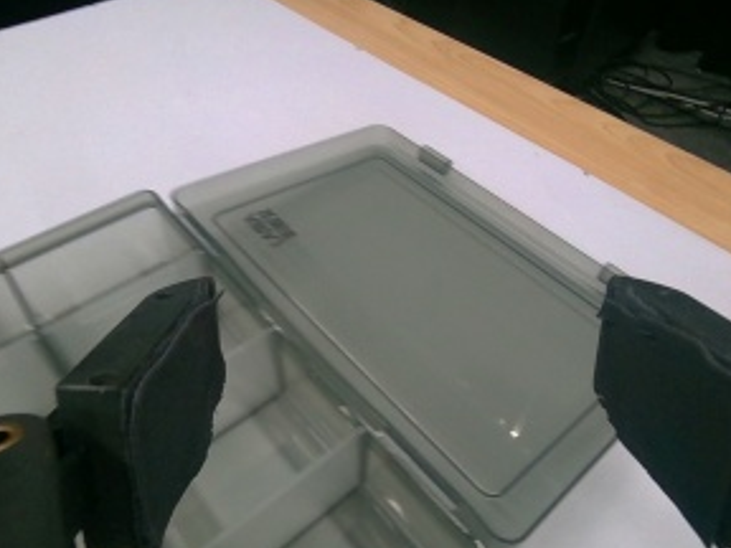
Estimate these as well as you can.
What distance is pixel (237, 41) from the camera at?

42.2 cm

Which is closer: pixel (651, 227), pixel (501, 6)?

pixel (651, 227)

quick q: pixel (82, 59) farther from cam than pixel (539, 506)? Return a boolean.

true

Find which of pixel (541, 59) and pixel (529, 123) lies farther from the camera.

pixel (541, 59)

If you measured straight from pixel (529, 123) to pixel (237, 41) with a ruler, what would you get?

22.8 cm

what's the real distance pixel (539, 506) to pixel (541, 59)

144.1 cm

